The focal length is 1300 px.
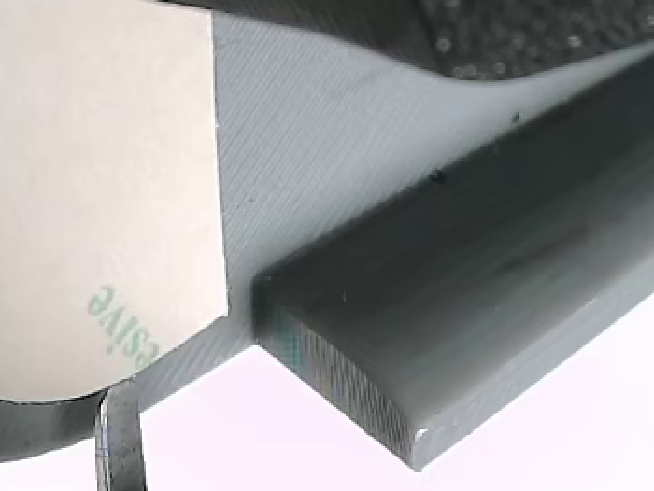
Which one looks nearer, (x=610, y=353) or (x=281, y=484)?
(x=281, y=484)

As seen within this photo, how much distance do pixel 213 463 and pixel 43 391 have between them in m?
0.132

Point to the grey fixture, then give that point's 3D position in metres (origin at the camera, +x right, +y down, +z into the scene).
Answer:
(557, 249), at (0.023, 0.000, 0.125)

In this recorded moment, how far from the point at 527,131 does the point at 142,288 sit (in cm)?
5.2

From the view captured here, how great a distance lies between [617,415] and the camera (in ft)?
1.213

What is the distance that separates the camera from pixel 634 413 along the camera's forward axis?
1.249ft

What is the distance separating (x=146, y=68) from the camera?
0.093 meters

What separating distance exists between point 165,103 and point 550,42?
4.0cm

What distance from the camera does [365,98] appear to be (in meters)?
0.116

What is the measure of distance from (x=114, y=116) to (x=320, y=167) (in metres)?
0.028

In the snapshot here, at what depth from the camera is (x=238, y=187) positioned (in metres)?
0.110

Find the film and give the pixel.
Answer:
(38, 202)

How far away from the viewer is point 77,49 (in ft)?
0.284

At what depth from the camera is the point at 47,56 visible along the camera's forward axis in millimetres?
85

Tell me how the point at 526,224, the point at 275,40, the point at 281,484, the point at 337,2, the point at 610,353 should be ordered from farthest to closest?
the point at 610,353 → the point at 281,484 → the point at 526,224 → the point at 275,40 → the point at 337,2

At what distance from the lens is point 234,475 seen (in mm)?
236

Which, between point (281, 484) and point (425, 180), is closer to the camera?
point (425, 180)

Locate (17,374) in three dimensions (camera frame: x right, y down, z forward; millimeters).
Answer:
(-24, 10, 97)

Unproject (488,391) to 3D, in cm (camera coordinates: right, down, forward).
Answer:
(1.5, 1.3, 11.6)
